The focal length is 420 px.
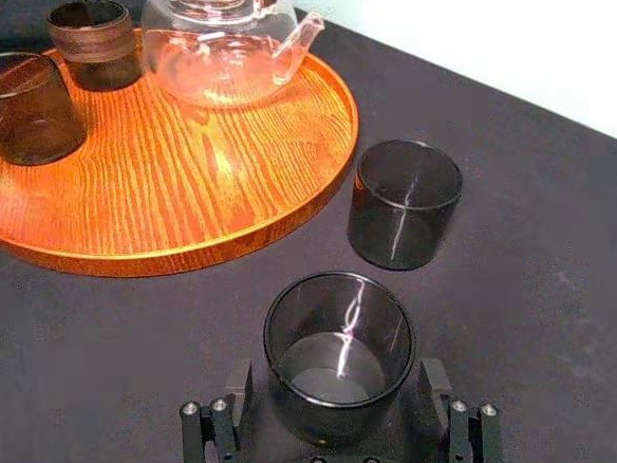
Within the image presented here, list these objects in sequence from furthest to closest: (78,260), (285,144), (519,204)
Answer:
(285,144) → (519,204) → (78,260)

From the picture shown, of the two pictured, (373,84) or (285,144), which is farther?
(373,84)

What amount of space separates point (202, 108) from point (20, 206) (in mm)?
169

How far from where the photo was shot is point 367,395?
0.212 meters

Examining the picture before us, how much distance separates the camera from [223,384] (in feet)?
0.712

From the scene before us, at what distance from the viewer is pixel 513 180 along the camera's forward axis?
1.102 feet

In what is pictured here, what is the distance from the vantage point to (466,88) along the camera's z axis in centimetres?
43.5

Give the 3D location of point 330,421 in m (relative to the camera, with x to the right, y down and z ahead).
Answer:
(0.009, 0.079, 0.169)

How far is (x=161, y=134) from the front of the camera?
0.360 m

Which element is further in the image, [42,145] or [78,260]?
[42,145]

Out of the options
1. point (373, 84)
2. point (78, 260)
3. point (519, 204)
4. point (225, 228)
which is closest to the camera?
point (78, 260)

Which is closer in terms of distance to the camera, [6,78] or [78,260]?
[78,260]

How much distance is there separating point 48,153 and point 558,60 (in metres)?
0.454

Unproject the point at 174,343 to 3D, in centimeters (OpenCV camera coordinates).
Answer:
(-7.5, 6.3, 23.3)

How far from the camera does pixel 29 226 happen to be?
284mm

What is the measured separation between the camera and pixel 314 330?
0.763ft

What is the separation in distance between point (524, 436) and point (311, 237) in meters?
0.170

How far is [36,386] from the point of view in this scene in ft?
0.705

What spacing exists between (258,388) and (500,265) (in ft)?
0.581

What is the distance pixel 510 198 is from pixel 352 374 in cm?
19.8

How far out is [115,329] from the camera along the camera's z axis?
0.781ft

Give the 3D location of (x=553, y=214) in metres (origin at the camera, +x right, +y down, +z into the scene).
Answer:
(0.187, -0.013, 0.311)

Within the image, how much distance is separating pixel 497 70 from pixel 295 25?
22.1 cm
